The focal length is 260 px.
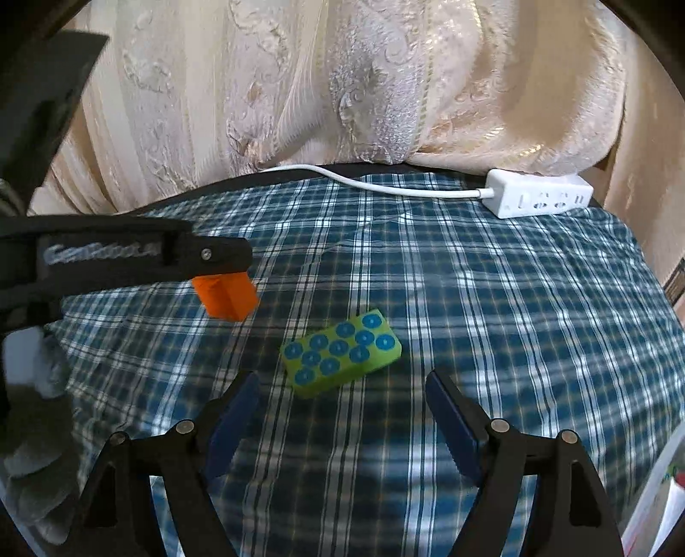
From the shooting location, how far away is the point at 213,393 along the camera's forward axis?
0.453 ft

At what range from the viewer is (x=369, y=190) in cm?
25.6

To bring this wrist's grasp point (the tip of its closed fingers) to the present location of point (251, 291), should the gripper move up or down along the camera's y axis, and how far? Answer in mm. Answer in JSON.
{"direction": "up", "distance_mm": 42}

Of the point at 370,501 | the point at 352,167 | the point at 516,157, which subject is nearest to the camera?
the point at 370,501

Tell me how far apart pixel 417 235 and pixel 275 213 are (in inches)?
5.80

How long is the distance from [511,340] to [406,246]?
0.361ft

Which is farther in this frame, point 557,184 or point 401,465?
point 557,184

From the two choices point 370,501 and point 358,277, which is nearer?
point 370,501

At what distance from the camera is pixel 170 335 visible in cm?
16.9

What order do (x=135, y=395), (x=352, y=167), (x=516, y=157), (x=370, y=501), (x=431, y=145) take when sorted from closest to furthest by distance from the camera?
(x=370, y=501) < (x=135, y=395) < (x=516, y=157) < (x=431, y=145) < (x=352, y=167)

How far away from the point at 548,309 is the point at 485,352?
0.071 metres

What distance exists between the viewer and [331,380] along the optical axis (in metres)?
0.129

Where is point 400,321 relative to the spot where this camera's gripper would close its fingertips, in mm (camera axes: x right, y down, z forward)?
(33, -24, 31)

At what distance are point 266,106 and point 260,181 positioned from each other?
10.7 cm

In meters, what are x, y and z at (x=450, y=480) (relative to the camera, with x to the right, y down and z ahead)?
(0.051, 0.085, 0.097)

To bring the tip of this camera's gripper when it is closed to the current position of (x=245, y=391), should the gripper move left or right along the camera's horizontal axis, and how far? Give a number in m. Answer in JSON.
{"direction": "left", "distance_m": 0.040}

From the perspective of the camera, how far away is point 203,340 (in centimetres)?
16.4

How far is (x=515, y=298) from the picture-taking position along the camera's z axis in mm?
161

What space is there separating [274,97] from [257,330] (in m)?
0.275

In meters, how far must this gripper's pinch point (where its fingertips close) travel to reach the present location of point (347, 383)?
0.012

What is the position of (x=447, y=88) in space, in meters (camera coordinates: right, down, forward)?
(0.107, -0.221, 0.191)

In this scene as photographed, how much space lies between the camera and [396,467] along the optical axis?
106 mm

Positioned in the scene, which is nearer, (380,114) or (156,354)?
(156,354)

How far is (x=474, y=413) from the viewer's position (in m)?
0.076

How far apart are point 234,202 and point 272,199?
0.190 feet

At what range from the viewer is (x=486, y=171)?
22.6cm

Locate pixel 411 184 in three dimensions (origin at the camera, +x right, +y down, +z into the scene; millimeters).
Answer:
(77, -135, 278)
